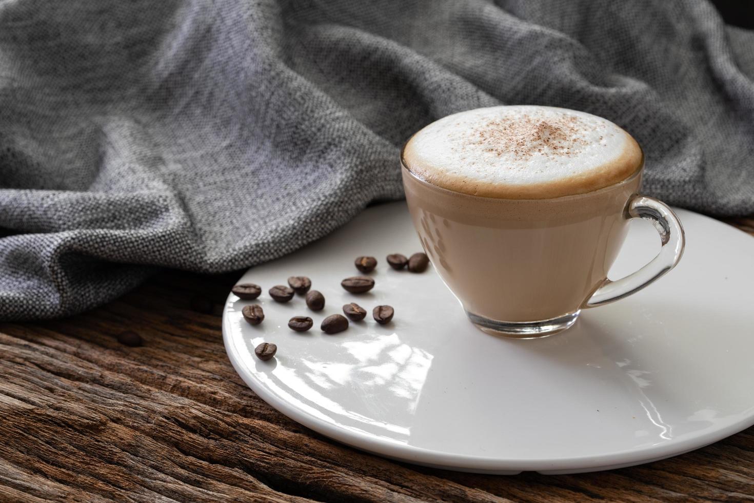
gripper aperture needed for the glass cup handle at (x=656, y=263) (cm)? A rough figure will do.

3 centimeters

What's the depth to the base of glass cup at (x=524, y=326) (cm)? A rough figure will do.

49 centimeters

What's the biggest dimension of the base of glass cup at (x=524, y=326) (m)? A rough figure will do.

0.04 meters

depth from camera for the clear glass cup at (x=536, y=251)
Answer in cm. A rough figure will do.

45 centimeters

